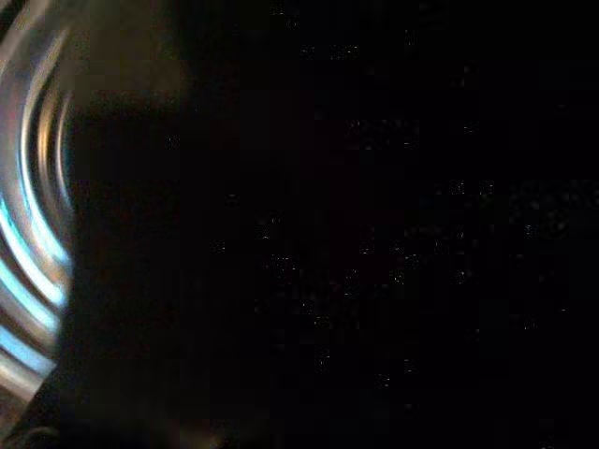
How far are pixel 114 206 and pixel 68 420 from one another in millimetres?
76

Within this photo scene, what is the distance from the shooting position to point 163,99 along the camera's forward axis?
3.33 inches

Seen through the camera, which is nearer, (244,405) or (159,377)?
(244,405)

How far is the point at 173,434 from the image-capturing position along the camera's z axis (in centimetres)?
7.3

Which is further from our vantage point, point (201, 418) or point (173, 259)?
point (173, 259)

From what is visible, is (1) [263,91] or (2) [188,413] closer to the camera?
(2) [188,413]

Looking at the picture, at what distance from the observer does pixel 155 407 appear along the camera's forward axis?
72 millimetres

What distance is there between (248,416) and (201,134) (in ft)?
0.185

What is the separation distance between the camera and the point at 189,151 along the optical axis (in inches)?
3.17

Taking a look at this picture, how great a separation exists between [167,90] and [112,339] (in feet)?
0.217

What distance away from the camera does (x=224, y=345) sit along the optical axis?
8.5 centimetres

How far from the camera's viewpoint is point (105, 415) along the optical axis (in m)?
0.070

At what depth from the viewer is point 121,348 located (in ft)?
0.326

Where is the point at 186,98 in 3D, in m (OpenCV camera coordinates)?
(-0.025, -0.027, 0.083)

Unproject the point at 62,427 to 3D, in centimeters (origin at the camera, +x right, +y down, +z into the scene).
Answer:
(-4.0, 3.5, 6.3)

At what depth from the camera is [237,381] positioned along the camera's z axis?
0.252ft

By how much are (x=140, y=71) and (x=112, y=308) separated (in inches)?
3.16

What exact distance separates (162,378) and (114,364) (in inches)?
0.61

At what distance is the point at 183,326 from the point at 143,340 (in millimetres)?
13

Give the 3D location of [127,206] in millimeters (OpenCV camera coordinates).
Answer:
(-52, -4, 115)

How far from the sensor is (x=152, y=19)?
0.221 ft
